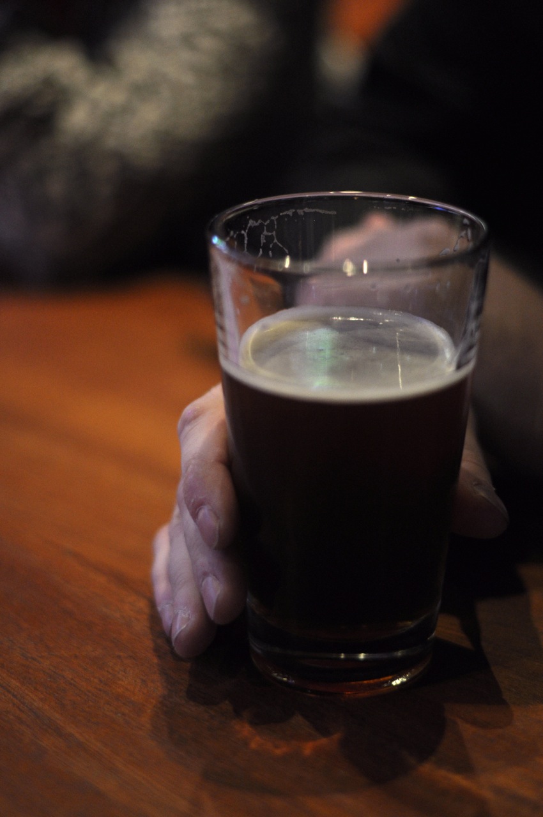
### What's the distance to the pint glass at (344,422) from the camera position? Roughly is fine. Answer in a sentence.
It's roughly 347 mm from the lens.

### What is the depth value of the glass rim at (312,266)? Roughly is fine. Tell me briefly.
Somewhere near 342 mm.

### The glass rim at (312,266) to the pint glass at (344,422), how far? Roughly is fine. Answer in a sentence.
My estimate is 47 mm.

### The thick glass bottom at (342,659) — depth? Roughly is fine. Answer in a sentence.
I'd say 378 mm.

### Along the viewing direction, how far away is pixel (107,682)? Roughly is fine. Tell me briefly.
Somewhere near 392 mm.

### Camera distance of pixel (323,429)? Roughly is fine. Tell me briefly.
Around 349 mm.

